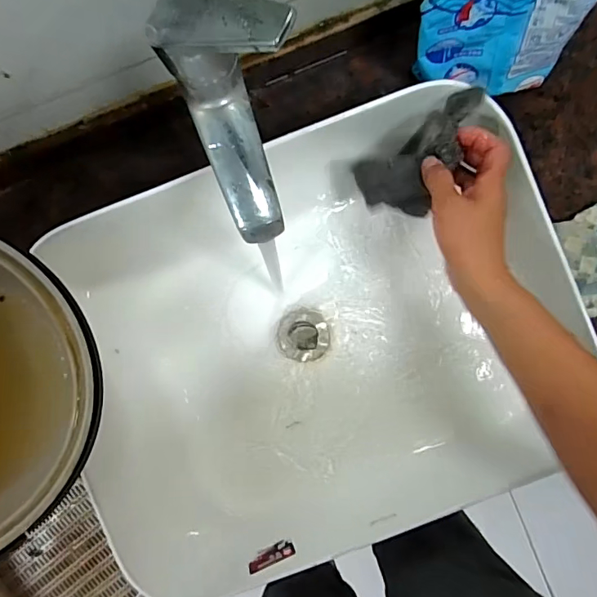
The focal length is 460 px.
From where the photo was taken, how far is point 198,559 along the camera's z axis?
0.46 meters

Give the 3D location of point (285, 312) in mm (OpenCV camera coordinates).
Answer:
(-17, 16, 535)

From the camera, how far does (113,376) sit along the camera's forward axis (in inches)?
19.37

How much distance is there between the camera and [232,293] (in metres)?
0.53

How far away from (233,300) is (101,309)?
0.15m

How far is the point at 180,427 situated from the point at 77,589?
26.8cm

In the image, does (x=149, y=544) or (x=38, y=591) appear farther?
(x=38, y=591)

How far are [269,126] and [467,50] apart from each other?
0.747 ft

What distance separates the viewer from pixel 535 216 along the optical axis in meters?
0.44

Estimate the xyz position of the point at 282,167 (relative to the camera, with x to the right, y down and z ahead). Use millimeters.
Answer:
(-20, -142, 505)

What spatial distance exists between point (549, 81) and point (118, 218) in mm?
533

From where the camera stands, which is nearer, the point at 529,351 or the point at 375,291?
the point at 529,351

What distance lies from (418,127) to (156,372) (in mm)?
384

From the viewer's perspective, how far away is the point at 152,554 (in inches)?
17.41

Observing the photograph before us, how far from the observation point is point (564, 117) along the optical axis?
0.58 metres

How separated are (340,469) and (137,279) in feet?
1.03

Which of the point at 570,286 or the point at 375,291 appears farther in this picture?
the point at 375,291

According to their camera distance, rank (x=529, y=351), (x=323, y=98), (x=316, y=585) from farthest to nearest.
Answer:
(x=316, y=585) > (x=323, y=98) > (x=529, y=351)

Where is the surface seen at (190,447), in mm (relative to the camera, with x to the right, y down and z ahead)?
(-121, 165, 500)

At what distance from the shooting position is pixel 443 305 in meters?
0.54

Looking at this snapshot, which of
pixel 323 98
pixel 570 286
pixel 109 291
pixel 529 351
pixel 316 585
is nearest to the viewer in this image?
pixel 529 351

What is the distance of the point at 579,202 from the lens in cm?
57.6

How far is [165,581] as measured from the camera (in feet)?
1.43
